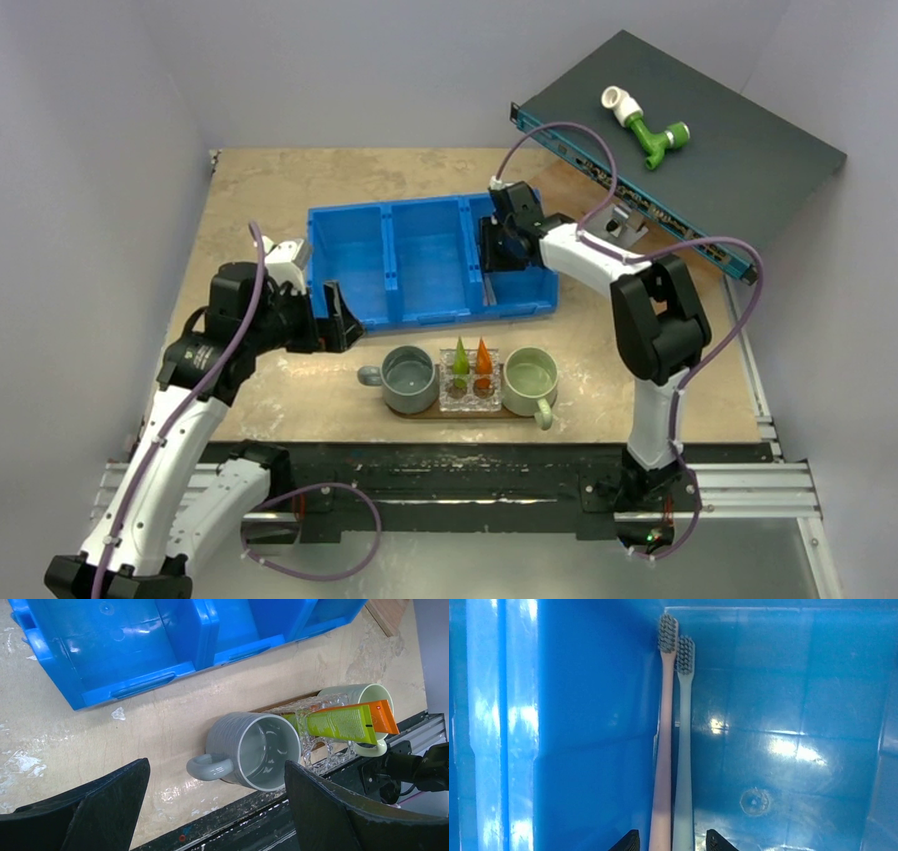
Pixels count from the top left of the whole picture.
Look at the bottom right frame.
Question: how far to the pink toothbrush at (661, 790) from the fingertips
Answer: Approx. 1.3 inches.

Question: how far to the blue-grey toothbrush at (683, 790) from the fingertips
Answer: Approx. 1.3 inches.

